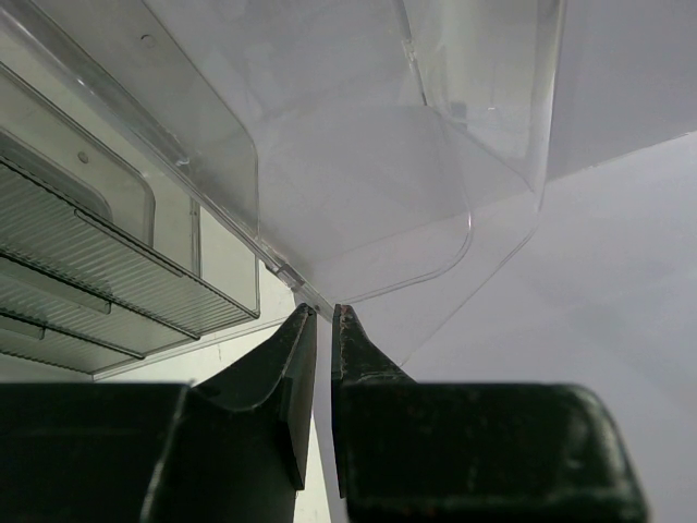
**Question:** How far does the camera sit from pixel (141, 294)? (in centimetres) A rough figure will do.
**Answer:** 26cm

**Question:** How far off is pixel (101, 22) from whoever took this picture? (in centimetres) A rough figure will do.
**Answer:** 28cm

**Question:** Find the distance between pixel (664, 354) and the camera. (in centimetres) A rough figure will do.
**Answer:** 64cm

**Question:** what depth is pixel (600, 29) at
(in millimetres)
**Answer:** 576mm

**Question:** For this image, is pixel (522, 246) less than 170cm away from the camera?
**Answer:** Yes

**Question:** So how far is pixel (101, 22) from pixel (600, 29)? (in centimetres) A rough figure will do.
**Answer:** 61cm

